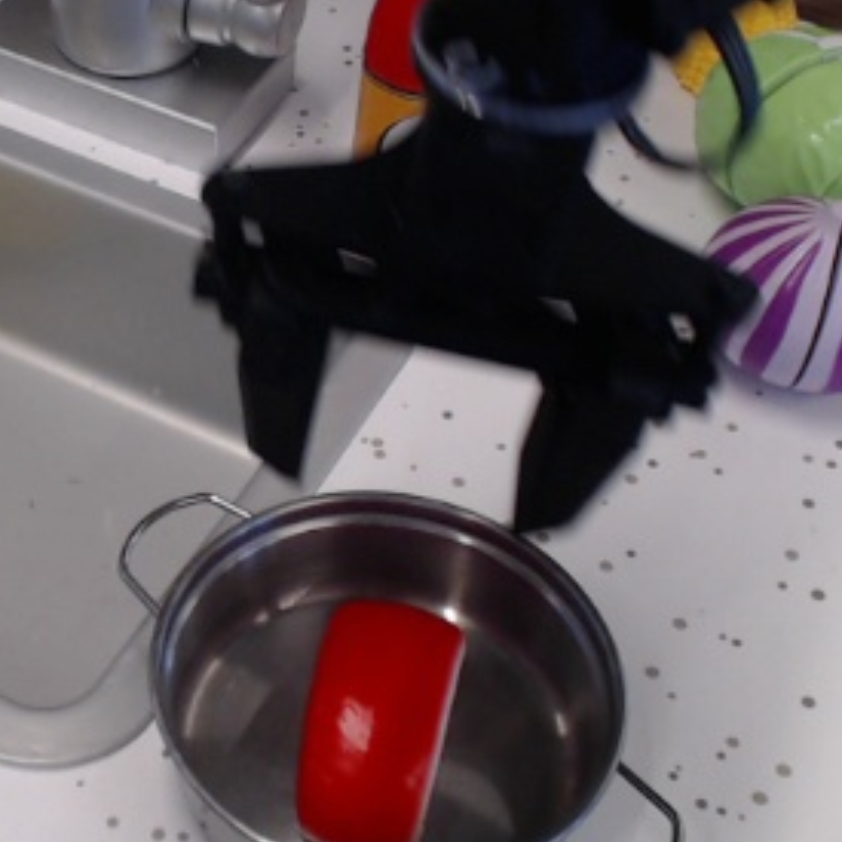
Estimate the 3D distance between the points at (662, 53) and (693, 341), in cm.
7.3
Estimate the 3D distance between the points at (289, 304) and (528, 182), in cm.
5.3
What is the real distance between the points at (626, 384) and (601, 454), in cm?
1.9
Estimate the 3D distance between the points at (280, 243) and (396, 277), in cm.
2.5
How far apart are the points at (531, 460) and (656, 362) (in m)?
0.048
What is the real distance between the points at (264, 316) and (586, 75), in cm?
8.0
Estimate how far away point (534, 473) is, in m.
0.376
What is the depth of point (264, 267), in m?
0.351
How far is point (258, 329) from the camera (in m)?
0.352
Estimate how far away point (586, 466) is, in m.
0.360
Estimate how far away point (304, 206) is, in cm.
34.2
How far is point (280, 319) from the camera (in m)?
0.349
